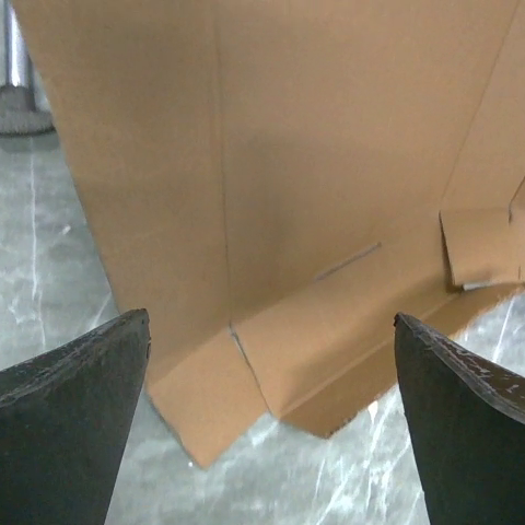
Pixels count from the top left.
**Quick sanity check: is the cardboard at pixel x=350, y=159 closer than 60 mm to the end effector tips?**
no

